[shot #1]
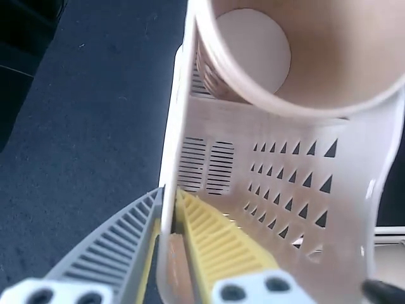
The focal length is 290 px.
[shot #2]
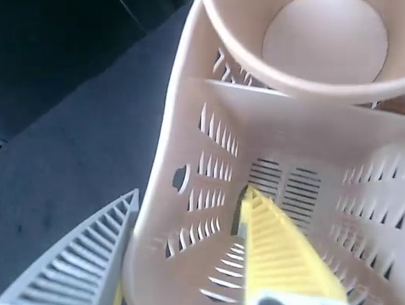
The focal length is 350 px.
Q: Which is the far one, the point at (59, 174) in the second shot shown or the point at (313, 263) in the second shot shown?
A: the point at (59, 174) in the second shot shown
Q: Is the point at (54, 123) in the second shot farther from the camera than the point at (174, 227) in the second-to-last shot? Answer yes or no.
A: yes
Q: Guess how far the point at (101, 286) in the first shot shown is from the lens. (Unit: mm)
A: 72 mm
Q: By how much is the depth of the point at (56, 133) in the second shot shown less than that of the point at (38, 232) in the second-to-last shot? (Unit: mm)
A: 49 mm
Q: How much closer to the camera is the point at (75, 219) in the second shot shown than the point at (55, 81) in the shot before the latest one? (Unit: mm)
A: 57 mm
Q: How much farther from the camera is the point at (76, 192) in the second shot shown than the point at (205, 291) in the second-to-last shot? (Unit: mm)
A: 218 mm
